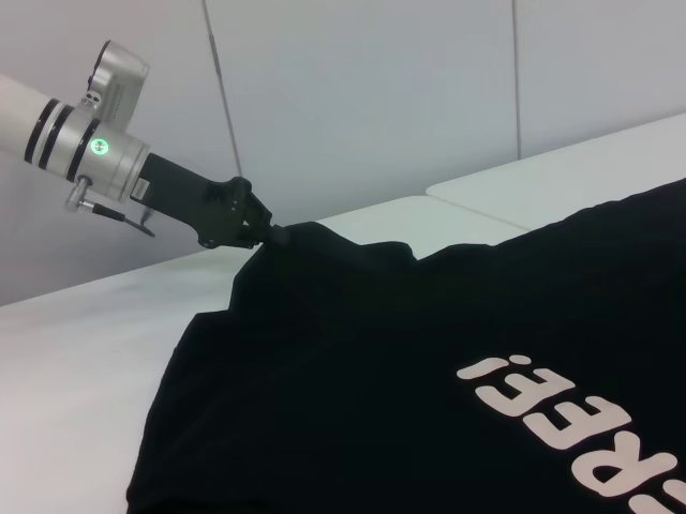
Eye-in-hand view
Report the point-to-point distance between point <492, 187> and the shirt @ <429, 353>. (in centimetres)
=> 40.7 cm
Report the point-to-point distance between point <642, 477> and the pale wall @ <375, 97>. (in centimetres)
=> 62.3 cm
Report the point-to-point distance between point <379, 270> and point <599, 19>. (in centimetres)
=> 57.8 cm
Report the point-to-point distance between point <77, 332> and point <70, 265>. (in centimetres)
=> 21.8 cm
